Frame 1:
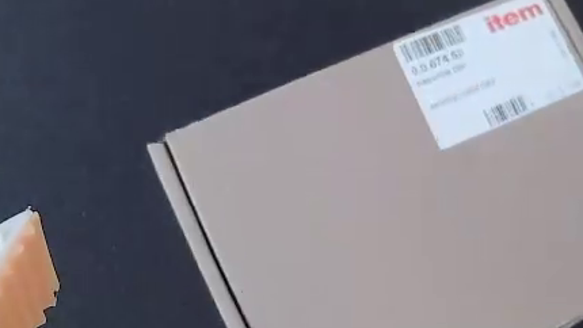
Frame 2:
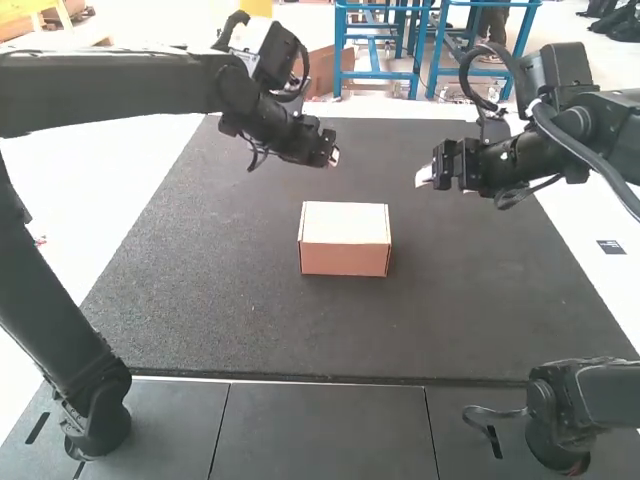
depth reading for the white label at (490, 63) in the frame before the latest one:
28.1 centimeters
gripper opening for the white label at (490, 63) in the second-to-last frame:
4.5 centimeters
